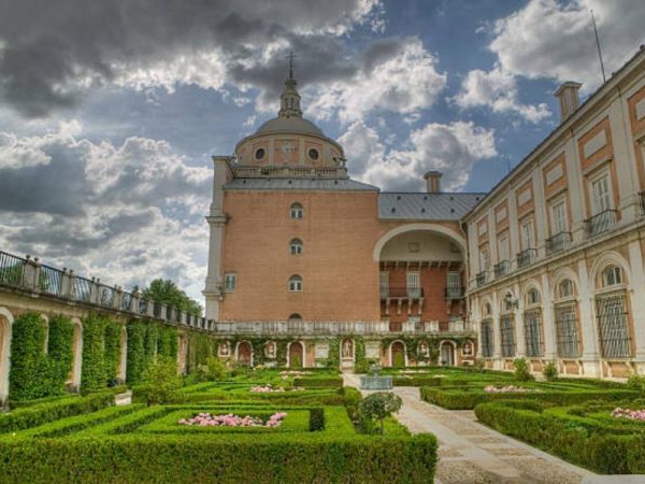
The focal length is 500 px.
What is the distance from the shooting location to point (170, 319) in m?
25.0

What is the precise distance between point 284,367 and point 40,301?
20380mm

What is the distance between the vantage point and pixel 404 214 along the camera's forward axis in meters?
40.3

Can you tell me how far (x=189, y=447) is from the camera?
6.29 meters

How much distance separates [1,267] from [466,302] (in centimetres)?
3335

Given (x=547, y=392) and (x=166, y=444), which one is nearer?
(x=166, y=444)

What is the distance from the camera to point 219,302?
37.2 meters

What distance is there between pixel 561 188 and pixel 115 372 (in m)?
20.2

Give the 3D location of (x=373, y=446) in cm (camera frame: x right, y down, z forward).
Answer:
(64, 256, 622)

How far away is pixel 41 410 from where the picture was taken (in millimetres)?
9150

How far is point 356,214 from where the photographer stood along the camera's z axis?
3899 centimetres

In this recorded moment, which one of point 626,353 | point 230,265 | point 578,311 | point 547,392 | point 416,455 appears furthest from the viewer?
point 230,265

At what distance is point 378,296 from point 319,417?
28.6 meters

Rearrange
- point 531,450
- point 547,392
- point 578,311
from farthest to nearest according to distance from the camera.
point 578,311, point 547,392, point 531,450

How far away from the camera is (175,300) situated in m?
57.8

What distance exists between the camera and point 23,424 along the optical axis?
868 centimetres

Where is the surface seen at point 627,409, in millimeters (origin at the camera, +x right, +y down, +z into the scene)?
(5927, 3251, 9604)

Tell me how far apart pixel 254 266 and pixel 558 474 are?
31.9m

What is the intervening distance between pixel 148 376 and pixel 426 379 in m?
13.7

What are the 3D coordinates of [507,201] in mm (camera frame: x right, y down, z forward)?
(10754, -2338, 28760)

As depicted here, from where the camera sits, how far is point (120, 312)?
19.5 m

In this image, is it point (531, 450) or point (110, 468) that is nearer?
point (110, 468)

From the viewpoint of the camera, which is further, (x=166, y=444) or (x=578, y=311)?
(x=578, y=311)
